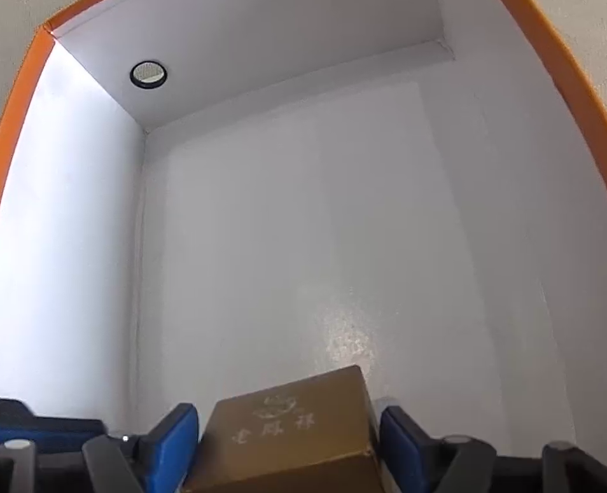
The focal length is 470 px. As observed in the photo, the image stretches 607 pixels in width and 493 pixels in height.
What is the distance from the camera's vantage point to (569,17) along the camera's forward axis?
0.954 feet

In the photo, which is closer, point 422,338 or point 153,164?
point 422,338

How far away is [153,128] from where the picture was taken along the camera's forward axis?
33.3 cm

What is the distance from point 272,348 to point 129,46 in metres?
0.205

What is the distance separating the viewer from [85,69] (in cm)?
27.3

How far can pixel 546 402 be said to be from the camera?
0.575 feet

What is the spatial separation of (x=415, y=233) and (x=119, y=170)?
18.9 centimetres

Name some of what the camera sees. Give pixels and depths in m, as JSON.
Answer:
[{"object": "gold-brown box", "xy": [298, 446], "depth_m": 0.110}]

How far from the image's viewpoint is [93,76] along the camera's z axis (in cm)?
28.0

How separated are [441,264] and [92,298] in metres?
0.180

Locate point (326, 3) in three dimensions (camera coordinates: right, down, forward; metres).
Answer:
(0.013, -0.149, 0.263)

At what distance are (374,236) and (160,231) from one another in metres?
0.133

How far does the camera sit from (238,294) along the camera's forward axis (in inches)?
9.82

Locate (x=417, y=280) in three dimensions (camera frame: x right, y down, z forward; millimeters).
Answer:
(54, 16, 222)

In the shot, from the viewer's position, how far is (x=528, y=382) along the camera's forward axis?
0.182 meters

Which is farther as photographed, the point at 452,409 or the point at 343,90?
the point at 343,90

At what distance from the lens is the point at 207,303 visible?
0.252 metres
